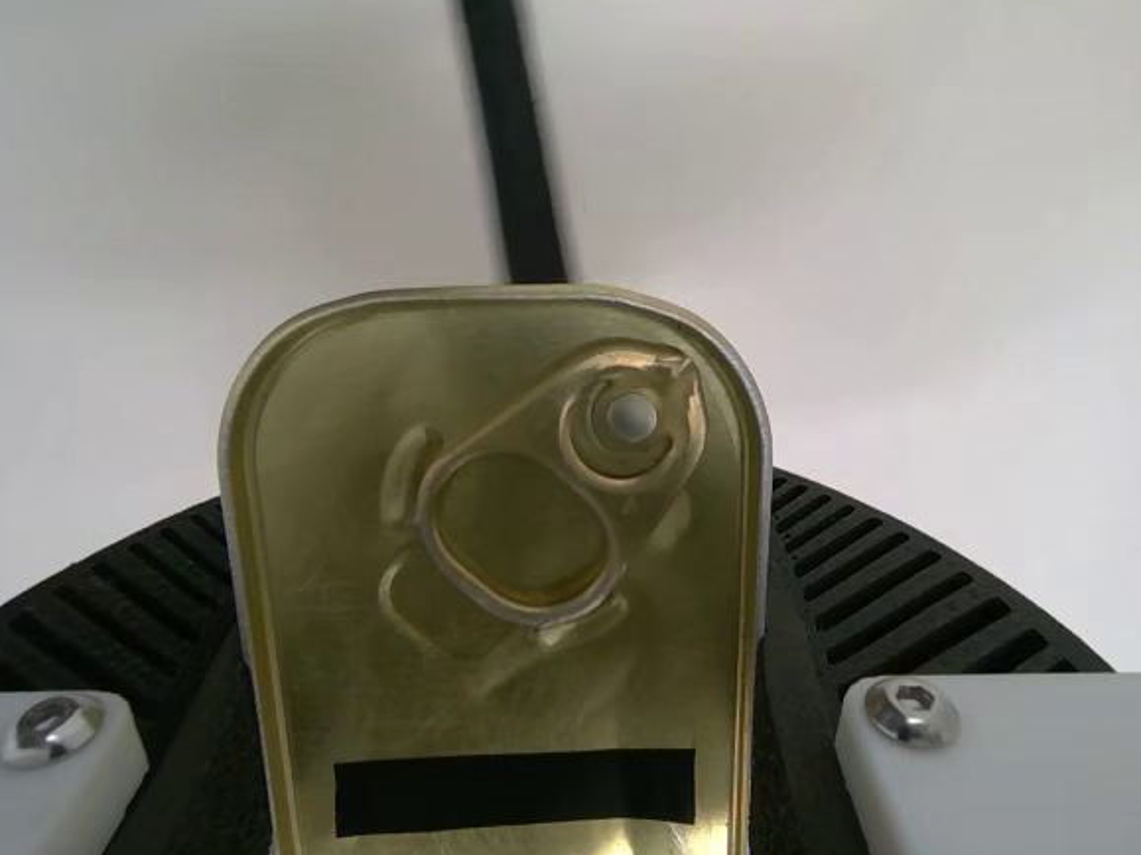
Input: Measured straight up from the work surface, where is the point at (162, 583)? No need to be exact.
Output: Its height is 14 centimetres.
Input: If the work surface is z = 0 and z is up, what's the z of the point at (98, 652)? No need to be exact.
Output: Its height is 15 centimetres.
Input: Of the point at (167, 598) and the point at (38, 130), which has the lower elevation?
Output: The point at (38, 130) is lower.
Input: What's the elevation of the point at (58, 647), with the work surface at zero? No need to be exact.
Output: Its height is 15 centimetres.
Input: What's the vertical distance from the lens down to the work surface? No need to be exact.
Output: The camera is at 22 centimetres.
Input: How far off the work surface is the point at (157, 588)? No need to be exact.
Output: Its height is 14 centimetres.
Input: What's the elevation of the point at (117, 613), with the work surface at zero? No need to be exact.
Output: It's 14 centimetres up.
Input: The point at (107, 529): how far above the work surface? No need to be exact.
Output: Its height is 0 centimetres.
